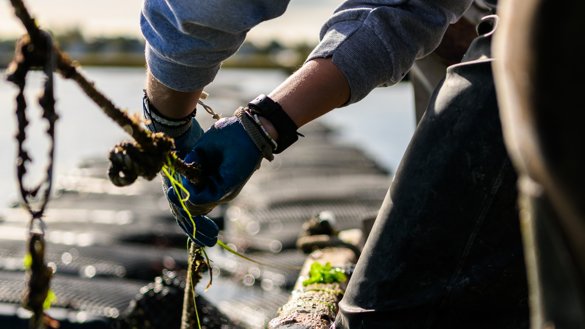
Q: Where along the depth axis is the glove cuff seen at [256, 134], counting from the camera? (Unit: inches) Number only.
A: 41.8
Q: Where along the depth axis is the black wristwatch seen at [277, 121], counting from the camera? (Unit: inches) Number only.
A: 42.0
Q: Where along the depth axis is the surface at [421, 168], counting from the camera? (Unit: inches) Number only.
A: 40.6
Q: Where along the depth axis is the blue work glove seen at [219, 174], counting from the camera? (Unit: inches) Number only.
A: 42.1
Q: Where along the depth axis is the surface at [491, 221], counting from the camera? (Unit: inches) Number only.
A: 39.9
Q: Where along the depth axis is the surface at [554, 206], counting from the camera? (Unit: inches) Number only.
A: 30.8
